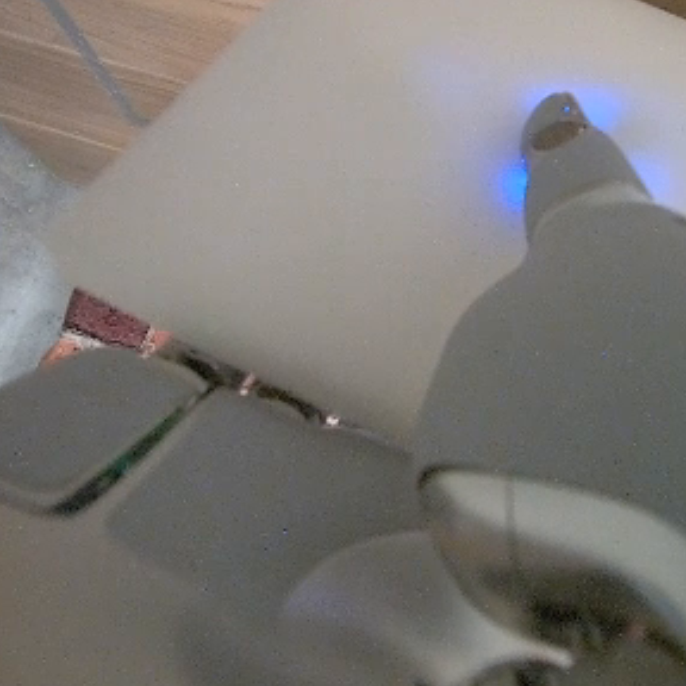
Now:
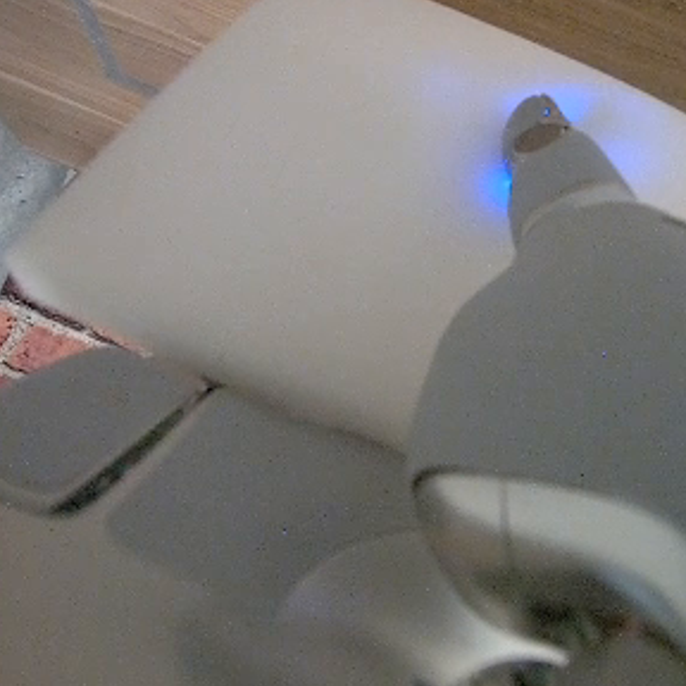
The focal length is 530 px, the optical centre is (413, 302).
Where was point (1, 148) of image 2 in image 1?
[45, 187]
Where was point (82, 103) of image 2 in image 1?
[109, 144]
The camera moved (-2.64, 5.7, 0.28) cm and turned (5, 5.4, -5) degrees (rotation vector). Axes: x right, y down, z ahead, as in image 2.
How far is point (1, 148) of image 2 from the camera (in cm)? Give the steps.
Same point in image 1: (45, 187)
Lens distortion: small, but non-square pixels can throw off triangulation
Depth: about 72.8 cm
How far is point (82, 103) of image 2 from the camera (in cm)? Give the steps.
Same point in image 1: (109, 144)
Lens distortion: small, but non-square pixels can throw off triangulation
Depth: about 60.5 cm
